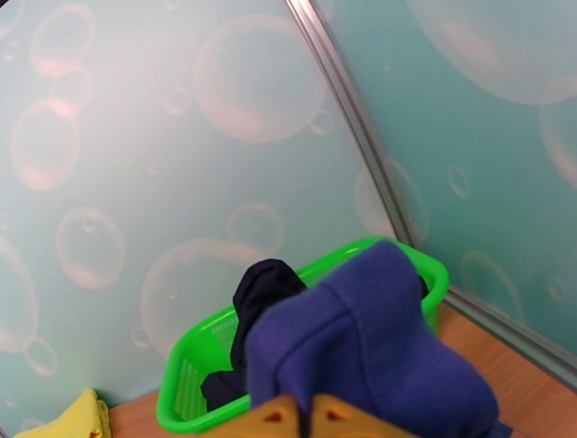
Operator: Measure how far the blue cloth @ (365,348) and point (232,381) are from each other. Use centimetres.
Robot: roughly 41.0 centimetres
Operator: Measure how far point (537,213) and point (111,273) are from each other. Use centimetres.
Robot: roughly 67.3 centimetres
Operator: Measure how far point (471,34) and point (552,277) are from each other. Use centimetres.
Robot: roughly 27.1 centimetres
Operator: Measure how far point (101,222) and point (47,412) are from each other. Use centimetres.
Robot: roughly 53.0 centimetres
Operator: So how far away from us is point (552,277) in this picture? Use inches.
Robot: roughly 12.2 inches
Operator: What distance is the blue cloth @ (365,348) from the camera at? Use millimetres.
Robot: roughly 96 millimetres
